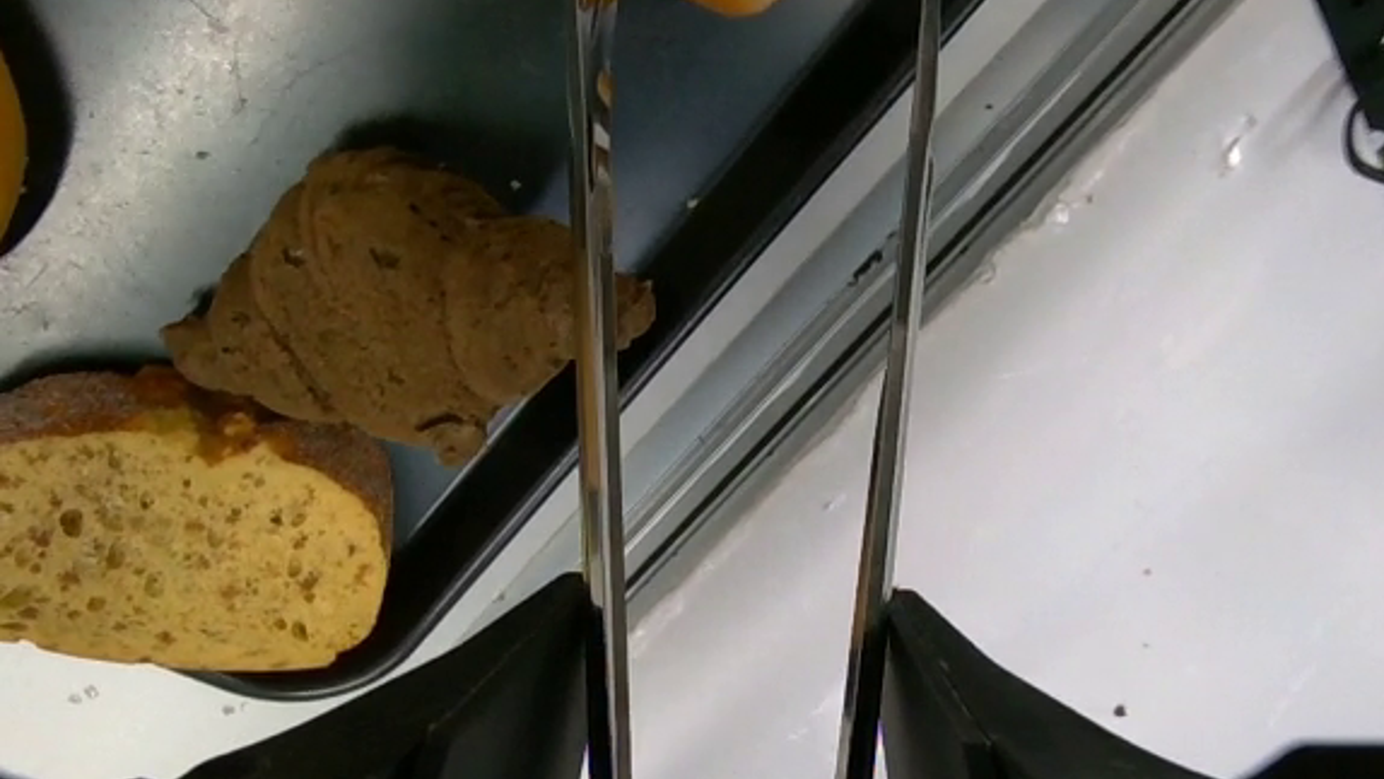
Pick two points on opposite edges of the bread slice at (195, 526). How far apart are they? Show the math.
Physical size ≈ 7.3 cm
Edges: (195, 389), (195, 666)
Size in the image = 666 − 389 = 277 px
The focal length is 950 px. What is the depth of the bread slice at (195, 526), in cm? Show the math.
Distance from the camera = focal length × physical size ÷ size in the image = 950 × 7.3 ÷ 277 = 25.0 cm
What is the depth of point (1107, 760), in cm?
7.8
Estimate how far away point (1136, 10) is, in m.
0.284
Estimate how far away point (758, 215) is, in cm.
25.8
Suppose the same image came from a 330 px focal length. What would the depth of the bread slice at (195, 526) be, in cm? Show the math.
Distance from the camera = focal length × physical size ÷ size in the image = 330 × 7.3 ÷ 277 = 8.7 cm
